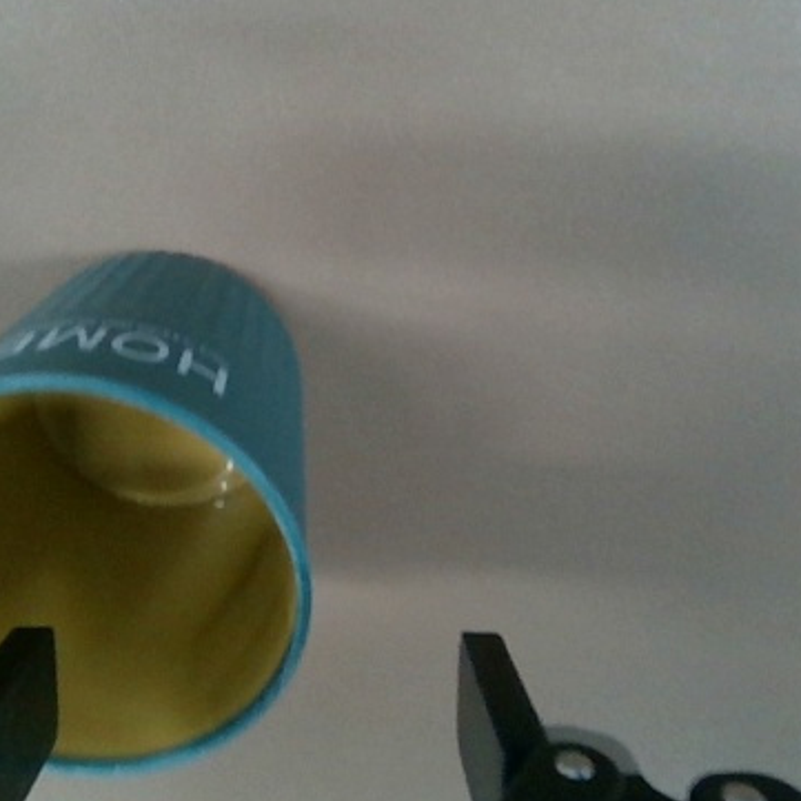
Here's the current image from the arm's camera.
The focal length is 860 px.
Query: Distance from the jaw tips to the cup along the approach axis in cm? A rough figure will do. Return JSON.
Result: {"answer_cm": 8}
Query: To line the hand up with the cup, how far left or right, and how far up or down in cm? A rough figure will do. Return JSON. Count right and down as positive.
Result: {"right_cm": -5, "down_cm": -1}
